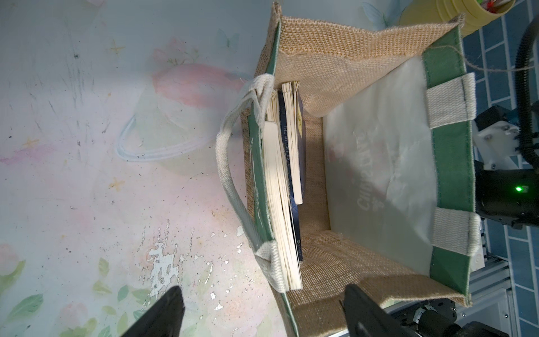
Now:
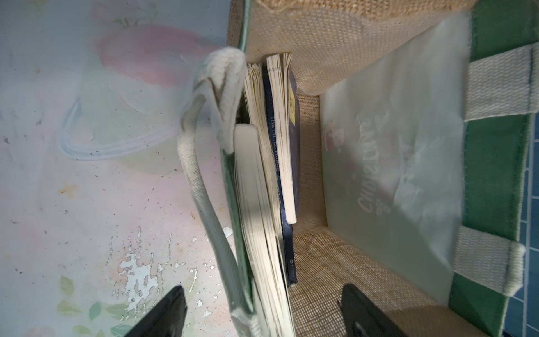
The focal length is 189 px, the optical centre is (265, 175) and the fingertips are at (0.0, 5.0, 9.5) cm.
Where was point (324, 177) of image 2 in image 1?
[328, 186]
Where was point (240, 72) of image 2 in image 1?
[271, 86]
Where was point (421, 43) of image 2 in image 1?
[394, 77]
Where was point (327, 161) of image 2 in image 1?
[329, 171]
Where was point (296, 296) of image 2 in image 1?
[302, 269]
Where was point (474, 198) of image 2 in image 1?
[444, 184]
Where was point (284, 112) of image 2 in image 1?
[294, 121]
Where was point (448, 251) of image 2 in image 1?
[428, 229]
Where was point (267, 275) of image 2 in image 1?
[281, 228]
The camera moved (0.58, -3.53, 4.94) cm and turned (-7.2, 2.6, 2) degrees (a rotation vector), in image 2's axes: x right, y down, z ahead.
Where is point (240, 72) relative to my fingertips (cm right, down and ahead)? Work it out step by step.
Same point in image 1: (271, 86)
Lens distortion: small
With the camera's turn undone = (271, 86) rotated by (7.2, -2.6, -2) degrees = (259, 55)
Parallax in x = 259 - 240 = 19 px
Pixels from centre = 259 - 265 = -6 px
Depth = (focal length * move right - pixels from centre * move ahead) / parallax = (189 * 0.58 - (-6) * 4.94) / 19 = (109.62 - (-29.64)) / 19 = 139.26 / 19 = 7.3 cm
Right of the camera ≈ -1.0 cm
Down from the camera ≈ -3.8 cm
Offset = (right, down, depth) - fingertips = (-1.0, -3.8, 7.3) - (0.0, 5.0, 9.5) = (-1.0, -8.8, -2.2) cm
Between the fingers? no
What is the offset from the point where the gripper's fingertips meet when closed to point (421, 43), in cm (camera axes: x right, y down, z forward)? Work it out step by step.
Same point in image 1: (394, 77)
Lens distortion: small
With the camera's turn undone = (394, 77) rotated by (7.2, -2.6, -2) degrees = (387, 44)
Parallax in x = 387 - 421 = -34 px
Pixels from centre = 387 - 265 = 122 px
Depth = (focal length * move right - pixels from centre * move ahead) / parallax = (189 * 0.58 - 122 * 4.94) / (-34) = (109.62 - 602.68) / (-34) = -493.06 / (-34) = 14.5 cm
Right of the camera ≈ 12.1 cm
Down from the camera ≈ -9.5 cm
Offset = (right, down, depth) - fingertips = (12.1, -9.5, 14.5) - (0.0, 5.0, 9.5) = (12.1, -14.5, 5.0) cm
Between the fingers? no
